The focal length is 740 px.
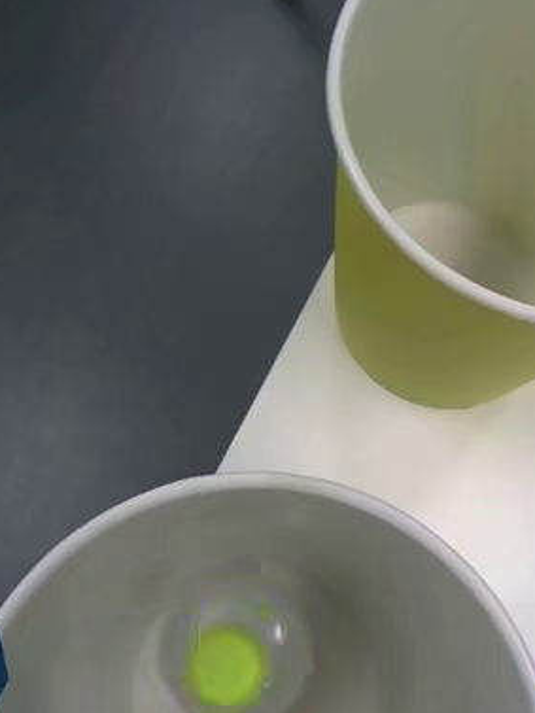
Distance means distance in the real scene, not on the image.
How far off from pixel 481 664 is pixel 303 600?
0.200 m

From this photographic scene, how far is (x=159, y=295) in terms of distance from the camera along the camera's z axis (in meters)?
1.276

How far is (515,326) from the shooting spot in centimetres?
29.9

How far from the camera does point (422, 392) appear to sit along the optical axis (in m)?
0.473

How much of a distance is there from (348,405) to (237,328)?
74.5 centimetres

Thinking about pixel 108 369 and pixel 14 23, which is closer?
pixel 108 369

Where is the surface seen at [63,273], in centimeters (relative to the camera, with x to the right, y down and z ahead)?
(-34.9, -13.9, 130.5)

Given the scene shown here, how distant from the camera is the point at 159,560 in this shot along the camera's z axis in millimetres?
338

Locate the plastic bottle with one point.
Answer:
(229, 664)

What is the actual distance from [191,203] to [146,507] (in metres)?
1.120

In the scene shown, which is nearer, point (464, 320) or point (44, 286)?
point (464, 320)

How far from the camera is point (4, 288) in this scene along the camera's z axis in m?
1.305

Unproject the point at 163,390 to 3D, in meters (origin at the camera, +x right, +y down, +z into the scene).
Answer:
(-0.172, 0.059, 1.237)

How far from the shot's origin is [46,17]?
1.496 m

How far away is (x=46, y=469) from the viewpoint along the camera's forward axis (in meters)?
1.195

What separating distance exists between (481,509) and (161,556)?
248 millimetres

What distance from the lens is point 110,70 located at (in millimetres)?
1445

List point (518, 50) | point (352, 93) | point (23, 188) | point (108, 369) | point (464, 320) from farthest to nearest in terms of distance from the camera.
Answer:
point (23, 188) → point (108, 369) → point (518, 50) → point (352, 93) → point (464, 320)
